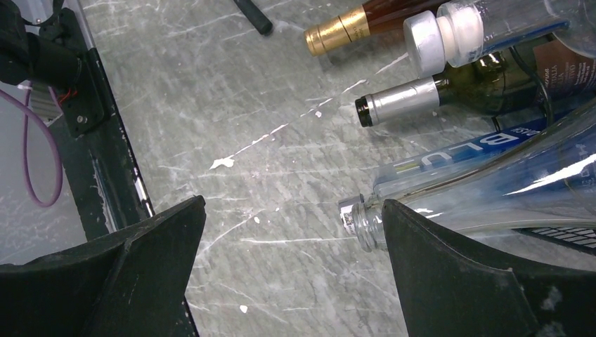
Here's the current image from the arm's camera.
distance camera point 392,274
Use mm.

313 mm

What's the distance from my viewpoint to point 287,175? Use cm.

35.3 cm

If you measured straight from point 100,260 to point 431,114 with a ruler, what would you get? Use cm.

30.7 cm

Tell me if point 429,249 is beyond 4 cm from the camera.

yes

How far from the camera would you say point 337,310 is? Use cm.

32.8 cm

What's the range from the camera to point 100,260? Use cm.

7.6 cm

